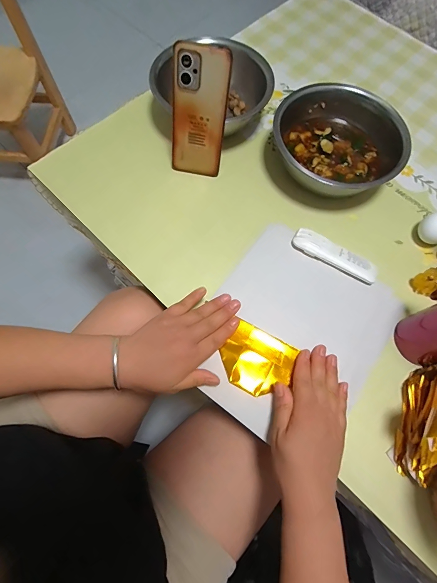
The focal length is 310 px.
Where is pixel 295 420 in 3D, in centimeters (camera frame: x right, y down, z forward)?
(8.2, 13.7, 32.8)

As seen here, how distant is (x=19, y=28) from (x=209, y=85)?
853 mm

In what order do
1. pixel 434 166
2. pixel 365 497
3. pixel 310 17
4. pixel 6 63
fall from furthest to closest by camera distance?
pixel 6 63 → pixel 310 17 → pixel 434 166 → pixel 365 497

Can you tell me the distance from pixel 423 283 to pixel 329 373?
19.7 centimetres

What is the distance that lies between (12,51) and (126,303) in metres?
0.947

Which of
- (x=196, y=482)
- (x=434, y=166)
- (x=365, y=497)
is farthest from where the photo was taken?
(x=434, y=166)

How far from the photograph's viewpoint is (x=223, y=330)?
393 mm

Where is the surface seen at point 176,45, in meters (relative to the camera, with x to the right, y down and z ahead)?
(-0.053, -0.310, 0.389)

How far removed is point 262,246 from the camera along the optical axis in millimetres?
448

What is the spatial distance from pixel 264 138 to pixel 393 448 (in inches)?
19.85

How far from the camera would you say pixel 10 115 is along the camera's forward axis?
89.4 centimetres

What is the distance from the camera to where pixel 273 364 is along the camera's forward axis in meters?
0.387

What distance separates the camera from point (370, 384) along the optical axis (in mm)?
404

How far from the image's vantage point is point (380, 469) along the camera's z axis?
36.9 cm

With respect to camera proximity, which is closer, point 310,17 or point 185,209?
point 185,209

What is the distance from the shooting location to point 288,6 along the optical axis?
67.3cm

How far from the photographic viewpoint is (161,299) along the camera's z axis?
0.454 meters

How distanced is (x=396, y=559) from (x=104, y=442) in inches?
25.35

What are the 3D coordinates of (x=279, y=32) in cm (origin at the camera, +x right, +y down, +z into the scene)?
(13.2, -56.0, 66.8)

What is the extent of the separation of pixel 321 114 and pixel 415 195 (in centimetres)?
20.9

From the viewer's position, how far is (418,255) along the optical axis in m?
0.470

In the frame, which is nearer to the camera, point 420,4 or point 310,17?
point 310,17

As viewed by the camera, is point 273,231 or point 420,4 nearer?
point 273,231
